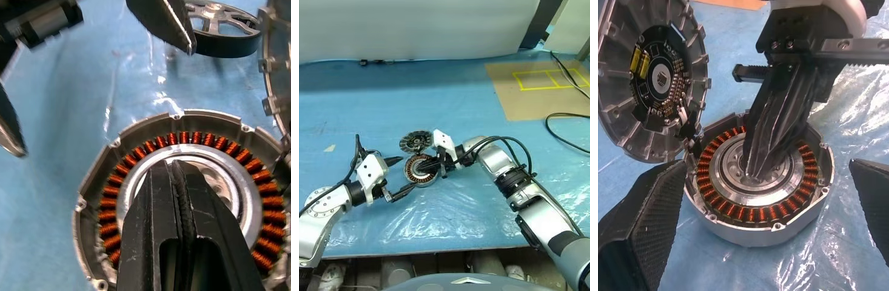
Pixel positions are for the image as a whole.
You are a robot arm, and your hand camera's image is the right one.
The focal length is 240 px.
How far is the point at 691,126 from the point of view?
0.493 feet

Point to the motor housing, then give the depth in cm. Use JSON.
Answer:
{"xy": [760, 183], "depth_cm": 13.7}

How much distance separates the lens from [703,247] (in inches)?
5.38

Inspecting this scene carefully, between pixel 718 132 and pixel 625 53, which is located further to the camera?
pixel 718 132

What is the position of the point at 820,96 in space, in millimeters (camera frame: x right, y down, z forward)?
(50, -32, 157)

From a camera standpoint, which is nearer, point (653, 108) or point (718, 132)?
point (653, 108)

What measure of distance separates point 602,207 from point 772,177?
11.6 cm

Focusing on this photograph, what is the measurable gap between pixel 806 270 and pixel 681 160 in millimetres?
88

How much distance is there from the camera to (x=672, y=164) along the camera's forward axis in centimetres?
9.1

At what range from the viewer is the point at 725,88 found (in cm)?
23.6

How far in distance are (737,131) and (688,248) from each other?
7.9 centimetres

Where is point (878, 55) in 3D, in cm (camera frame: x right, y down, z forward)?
(6.8, -4.5, 12.0)

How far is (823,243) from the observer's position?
133mm

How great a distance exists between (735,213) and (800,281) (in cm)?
4.7

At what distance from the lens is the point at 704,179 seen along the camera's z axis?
0.14 m

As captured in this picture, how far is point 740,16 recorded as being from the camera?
1.165ft

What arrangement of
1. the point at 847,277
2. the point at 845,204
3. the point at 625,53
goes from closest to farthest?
the point at 625,53 < the point at 847,277 < the point at 845,204

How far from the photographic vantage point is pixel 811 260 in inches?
5.06
